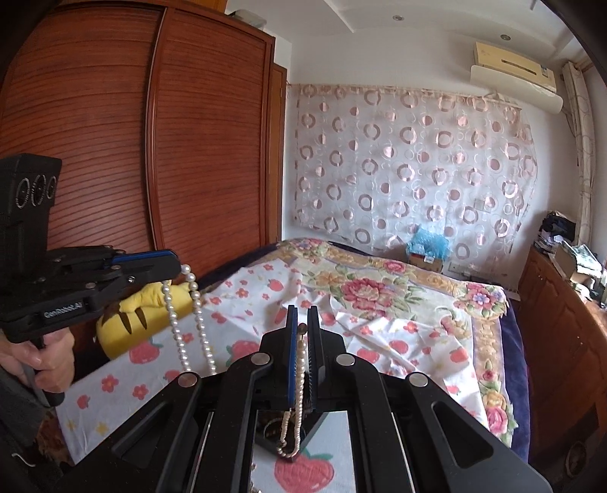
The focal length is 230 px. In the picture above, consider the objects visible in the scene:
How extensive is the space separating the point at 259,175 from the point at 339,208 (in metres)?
1.05

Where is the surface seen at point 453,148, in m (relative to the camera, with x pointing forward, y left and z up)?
(1.438, -1.209, 0.859)

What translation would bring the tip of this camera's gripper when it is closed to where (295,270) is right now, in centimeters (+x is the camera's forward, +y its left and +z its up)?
(108.4, 3.8, -4.2)

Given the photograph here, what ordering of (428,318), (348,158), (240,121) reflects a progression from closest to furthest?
(428,318), (240,121), (348,158)

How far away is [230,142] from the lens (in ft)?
3.41

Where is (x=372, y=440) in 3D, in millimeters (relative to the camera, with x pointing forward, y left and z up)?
(44, -18, -48)

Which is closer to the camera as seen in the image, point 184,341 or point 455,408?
point 455,408

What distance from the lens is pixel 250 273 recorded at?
1094mm

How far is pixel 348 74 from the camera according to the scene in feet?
5.34

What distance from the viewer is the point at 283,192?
2.40 m

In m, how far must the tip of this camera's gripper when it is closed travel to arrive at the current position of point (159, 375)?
0.39

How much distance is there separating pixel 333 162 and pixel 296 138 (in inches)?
18.30

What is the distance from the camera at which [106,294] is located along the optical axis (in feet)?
0.32

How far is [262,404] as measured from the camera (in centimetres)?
6.5

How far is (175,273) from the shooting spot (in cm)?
15.2

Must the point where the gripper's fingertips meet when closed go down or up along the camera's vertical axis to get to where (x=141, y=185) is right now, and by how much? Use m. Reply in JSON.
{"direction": "up", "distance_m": 0.317}

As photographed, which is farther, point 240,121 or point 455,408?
point 240,121

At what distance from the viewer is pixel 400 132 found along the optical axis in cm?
161.9

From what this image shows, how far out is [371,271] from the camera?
129.3cm

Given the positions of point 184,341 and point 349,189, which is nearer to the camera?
point 184,341

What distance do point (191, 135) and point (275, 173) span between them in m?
1.41

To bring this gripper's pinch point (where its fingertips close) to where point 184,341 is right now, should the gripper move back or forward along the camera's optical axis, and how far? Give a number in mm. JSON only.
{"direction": "forward", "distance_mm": 299}

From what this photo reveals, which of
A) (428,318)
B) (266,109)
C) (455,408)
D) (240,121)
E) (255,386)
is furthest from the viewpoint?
(266,109)

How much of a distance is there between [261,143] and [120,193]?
0.82 m

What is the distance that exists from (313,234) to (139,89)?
6.642ft

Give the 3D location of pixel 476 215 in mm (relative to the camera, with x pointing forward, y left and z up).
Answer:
(1511, -1428, 327)

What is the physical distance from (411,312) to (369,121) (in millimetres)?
1601
